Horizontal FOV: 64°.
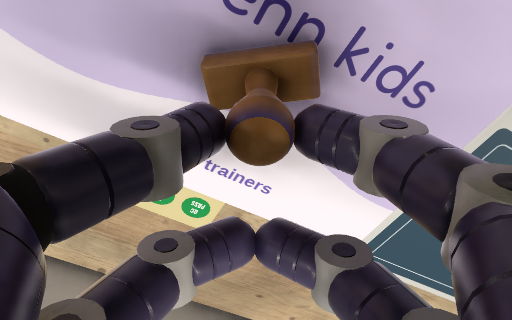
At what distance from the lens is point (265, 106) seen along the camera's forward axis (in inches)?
6.71

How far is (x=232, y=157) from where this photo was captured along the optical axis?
0.272 meters

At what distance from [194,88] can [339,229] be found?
15.7 centimetres

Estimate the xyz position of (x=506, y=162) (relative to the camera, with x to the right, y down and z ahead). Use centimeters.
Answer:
(22.5, 0.2, 36.7)

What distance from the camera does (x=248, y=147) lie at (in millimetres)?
171

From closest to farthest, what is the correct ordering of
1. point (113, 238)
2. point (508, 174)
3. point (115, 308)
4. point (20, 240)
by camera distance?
point (20, 240)
point (508, 174)
point (115, 308)
point (113, 238)

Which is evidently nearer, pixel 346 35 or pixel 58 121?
pixel 346 35

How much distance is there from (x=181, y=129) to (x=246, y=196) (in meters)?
0.142

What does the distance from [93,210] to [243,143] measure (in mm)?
67

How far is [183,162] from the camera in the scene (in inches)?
6.33

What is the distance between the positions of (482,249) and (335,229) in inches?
8.92

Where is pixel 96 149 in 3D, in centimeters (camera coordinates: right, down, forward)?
(-5.1, -0.3, 13.1)

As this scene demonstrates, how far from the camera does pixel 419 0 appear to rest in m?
0.205

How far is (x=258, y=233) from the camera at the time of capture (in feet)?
0.664

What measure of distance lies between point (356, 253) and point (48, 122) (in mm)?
203

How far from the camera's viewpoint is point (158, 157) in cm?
14.7

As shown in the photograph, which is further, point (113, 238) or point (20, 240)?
point (113, 238)

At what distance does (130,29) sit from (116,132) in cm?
9.6

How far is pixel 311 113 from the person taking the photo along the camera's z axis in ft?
0.583

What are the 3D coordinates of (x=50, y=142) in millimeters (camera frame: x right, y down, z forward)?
(-226, -19, 449)

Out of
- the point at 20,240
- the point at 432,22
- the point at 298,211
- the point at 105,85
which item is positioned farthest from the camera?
the point at 298,211

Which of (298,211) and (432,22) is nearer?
(432,22)

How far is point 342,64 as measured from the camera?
0.747ft
